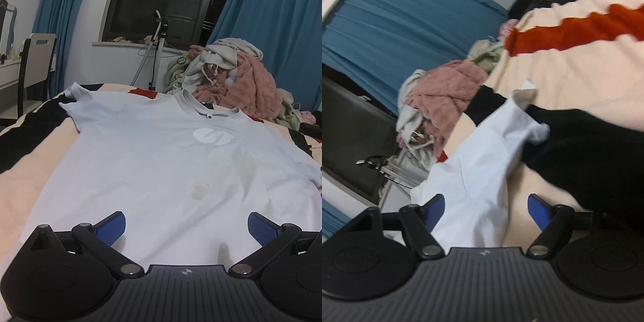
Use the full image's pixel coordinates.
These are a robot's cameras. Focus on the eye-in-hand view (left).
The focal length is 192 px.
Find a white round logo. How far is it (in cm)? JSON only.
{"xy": [214, 136], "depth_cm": 46.7}
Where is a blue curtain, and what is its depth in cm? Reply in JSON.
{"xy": [287, 46], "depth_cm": 136.9}
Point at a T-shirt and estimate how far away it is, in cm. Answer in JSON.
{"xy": [160, 163], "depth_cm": 31.7}
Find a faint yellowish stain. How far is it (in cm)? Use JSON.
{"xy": [200, 191], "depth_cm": 28.4}
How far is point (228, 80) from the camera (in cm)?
115.3
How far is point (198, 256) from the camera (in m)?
0.19
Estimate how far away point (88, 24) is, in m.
1.20
